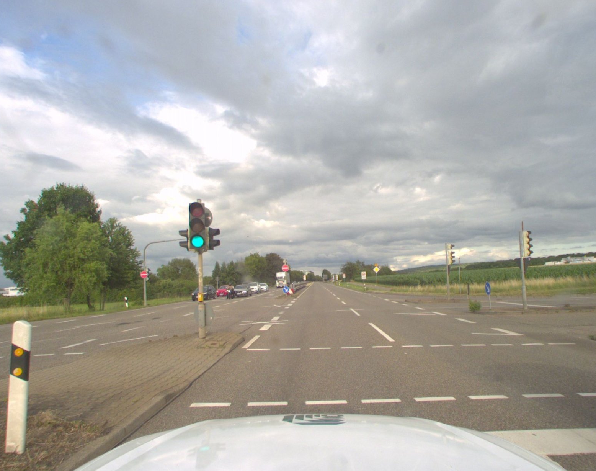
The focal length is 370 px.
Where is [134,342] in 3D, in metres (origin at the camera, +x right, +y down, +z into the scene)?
(-4.37, 2.85, 9.87)

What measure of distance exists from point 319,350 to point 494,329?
19.6 ft

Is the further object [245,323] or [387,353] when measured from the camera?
[245,323]

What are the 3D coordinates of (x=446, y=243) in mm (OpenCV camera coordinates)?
(9783, 585, 24110)

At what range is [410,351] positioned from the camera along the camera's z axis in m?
7.48

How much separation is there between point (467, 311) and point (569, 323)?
4.94 m

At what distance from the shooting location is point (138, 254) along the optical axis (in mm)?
39504

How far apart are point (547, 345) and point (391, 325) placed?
4839 mm

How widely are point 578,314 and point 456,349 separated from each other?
32.6 feet

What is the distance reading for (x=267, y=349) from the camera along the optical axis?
8.06m

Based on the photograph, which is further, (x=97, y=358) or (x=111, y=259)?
(x=111, y=259)

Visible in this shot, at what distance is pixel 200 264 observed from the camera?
31.1 ft

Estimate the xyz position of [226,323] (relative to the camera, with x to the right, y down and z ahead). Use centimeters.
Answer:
(-265, 328, 1373)

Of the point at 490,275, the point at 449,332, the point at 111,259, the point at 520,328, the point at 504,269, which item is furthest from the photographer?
the point at 504,269

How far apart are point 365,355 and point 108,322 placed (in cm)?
1561

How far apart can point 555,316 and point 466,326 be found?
4982 mm

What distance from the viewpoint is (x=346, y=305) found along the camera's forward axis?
22452 millimetres

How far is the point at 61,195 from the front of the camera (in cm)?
3591

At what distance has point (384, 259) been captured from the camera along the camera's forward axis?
43971mm

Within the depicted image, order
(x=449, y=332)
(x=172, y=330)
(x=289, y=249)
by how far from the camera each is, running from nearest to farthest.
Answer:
(x=449, y=332) < (x=172, y=330) < (x=289, y=249)

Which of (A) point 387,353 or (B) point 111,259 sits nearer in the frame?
(A) point 387,353

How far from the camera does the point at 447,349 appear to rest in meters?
7.70

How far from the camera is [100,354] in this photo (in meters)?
7.99
